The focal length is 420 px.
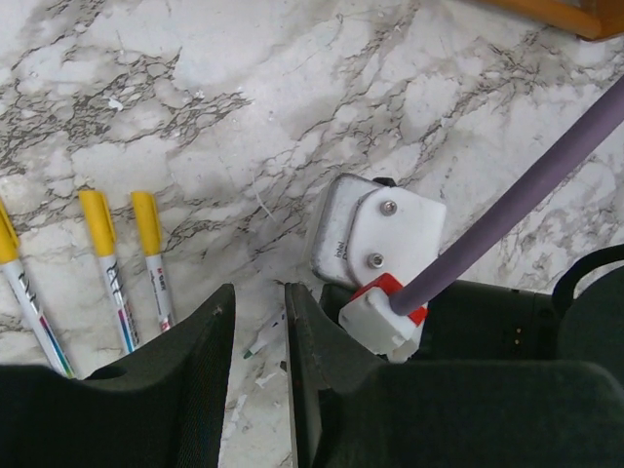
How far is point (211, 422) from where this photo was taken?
0.091 m

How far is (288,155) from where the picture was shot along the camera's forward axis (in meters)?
0.319

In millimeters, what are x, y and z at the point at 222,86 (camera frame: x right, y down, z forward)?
(-62, -102, 290)

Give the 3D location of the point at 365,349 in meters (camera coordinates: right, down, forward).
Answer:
(0.011, 0.024, 0.087)

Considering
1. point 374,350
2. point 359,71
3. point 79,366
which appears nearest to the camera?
point 374,350

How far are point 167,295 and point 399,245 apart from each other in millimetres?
183

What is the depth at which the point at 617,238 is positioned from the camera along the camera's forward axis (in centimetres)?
55.7

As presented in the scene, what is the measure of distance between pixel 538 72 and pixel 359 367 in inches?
18.88

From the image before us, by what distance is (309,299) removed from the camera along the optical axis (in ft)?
0.394

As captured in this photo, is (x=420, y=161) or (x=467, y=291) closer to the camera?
(x=467, y=291)

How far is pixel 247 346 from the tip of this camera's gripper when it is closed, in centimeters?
18.2

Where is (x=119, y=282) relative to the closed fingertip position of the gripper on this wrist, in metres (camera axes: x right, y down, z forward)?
(-0.103, 0.010, 0.110)

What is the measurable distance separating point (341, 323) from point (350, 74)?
0.840 ft

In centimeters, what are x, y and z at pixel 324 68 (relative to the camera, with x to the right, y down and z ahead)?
(0.9, -12.7, 32.8)

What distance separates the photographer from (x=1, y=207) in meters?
0.226

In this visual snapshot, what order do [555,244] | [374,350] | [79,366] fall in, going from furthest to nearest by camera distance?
[555,244]
[79,366]
[374,350]

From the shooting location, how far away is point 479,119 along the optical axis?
417mm

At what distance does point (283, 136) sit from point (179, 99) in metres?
0.079

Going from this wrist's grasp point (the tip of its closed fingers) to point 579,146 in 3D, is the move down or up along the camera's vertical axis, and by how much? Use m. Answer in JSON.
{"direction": "up", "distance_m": 0.040}

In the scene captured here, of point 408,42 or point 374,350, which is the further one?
point 408,42

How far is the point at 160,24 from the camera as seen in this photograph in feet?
0.873

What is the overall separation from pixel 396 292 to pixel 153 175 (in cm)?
19.7

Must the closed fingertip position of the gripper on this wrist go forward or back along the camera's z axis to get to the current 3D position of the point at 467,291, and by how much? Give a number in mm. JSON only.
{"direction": "forward", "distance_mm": 58}

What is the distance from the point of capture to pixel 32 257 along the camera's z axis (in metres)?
0.240

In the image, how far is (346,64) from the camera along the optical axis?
33.8 cm

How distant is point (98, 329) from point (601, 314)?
0.261m

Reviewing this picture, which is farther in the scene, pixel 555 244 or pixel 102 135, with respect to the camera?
pixel 555 244
